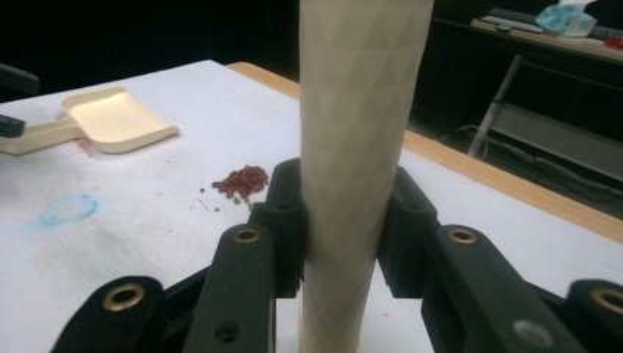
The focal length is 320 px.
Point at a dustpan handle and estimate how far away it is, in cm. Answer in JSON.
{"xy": [44, 136], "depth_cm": 39.7}
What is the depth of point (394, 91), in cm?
6.6
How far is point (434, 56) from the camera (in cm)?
174.1
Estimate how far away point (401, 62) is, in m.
0.06
